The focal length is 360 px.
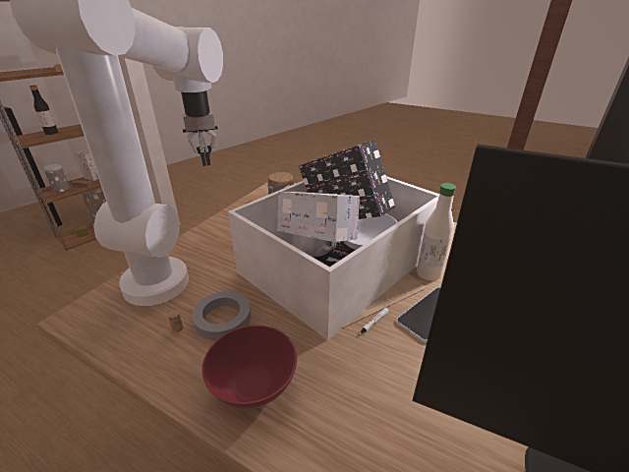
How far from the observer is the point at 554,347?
34.3 cm

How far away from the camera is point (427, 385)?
444 mm

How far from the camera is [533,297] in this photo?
0.327m

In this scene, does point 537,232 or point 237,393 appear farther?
point 237,393

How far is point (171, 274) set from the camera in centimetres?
81.4

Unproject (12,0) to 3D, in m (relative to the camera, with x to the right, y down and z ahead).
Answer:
(-0.430, -0.335, 0.511)

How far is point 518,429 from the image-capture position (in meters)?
0.415

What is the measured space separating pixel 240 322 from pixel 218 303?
0.090 m

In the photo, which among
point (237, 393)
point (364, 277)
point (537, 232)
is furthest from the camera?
point (364, 277)

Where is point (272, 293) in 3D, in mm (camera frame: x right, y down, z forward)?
(-91, 126, 787)

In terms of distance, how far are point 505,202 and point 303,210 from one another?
0.468m

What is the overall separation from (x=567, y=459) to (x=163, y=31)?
0.895 meters

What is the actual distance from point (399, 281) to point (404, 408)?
0.318m

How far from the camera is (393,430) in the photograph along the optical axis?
554 millimetres

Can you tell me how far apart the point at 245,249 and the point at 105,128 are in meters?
0.347

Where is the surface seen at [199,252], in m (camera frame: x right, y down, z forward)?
(-0.304, 0.043, 0.948)

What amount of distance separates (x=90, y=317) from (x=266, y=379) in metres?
0.413

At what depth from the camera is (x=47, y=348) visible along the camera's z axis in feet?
4.762

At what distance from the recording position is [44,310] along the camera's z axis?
1632 millimetres

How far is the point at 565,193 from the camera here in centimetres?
27.4

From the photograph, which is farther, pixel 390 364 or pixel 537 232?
pixel 390 364

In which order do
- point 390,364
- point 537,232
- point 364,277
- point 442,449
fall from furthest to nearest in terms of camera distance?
point 364,277 > point 390,364 > point 442,449 > point 537,232
